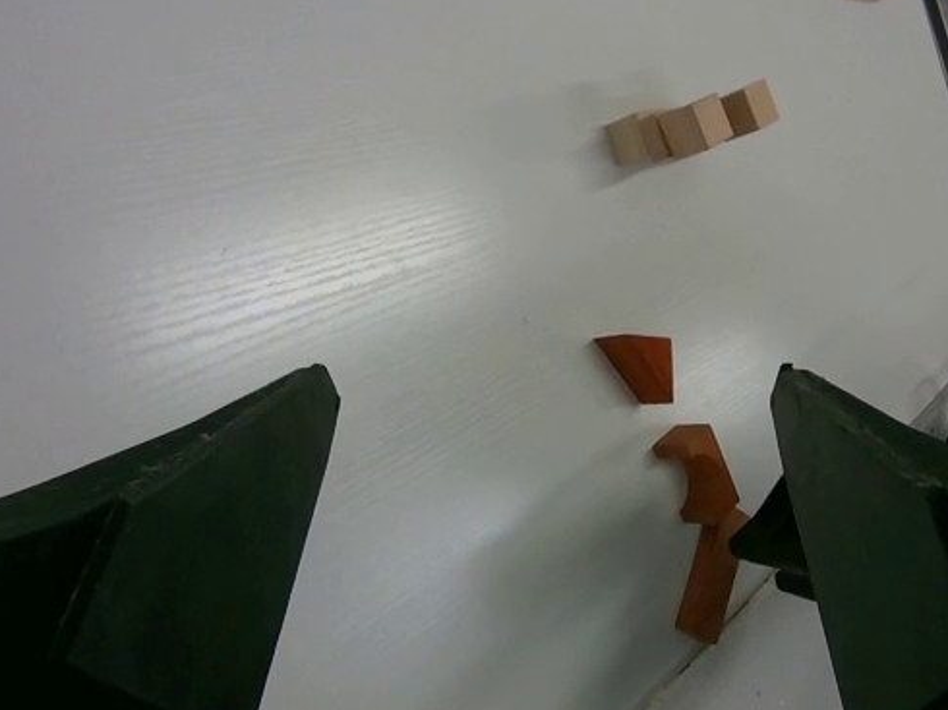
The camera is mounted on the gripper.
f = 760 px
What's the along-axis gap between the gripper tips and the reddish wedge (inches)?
7.5 inches.
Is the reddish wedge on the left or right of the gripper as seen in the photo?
Pretty sure it's right.
